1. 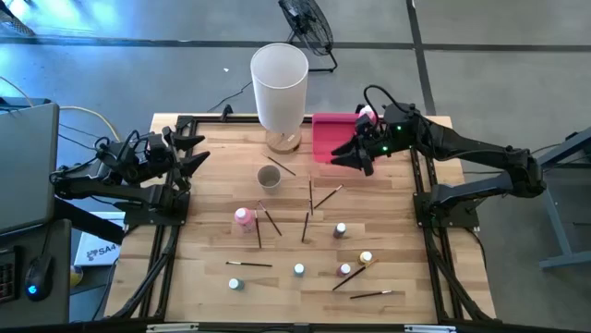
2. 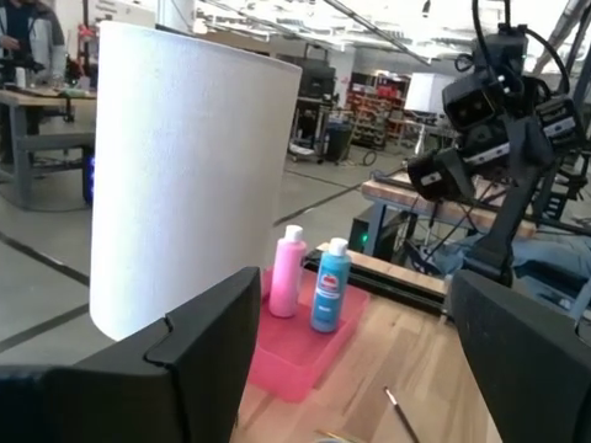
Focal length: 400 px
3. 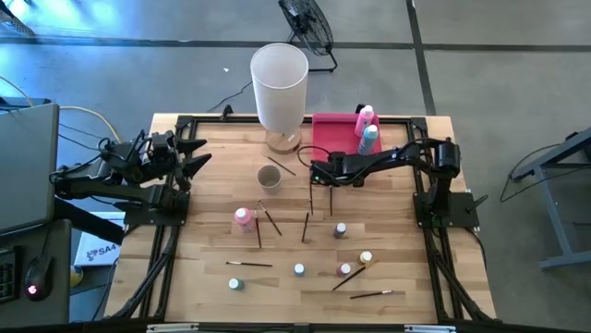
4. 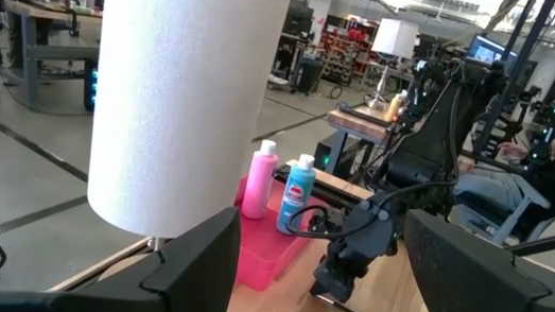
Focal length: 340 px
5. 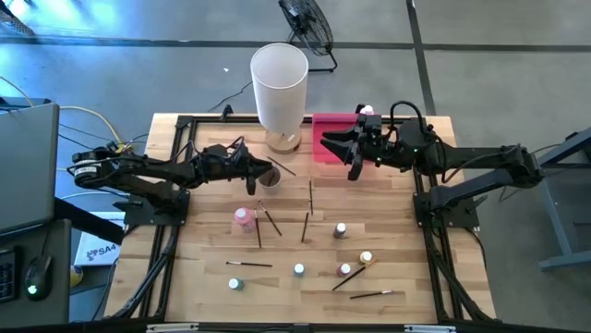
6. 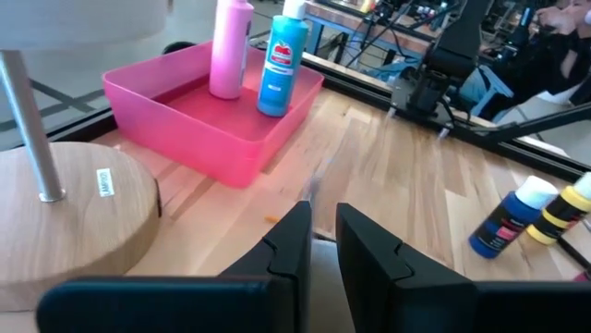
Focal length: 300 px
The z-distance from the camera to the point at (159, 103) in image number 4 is 287 millimeters.
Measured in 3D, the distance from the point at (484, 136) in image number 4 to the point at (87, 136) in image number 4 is 3017 millimeters.
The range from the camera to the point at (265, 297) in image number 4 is 521 millimeters.
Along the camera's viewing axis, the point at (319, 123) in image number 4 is 4867 millimeters out.
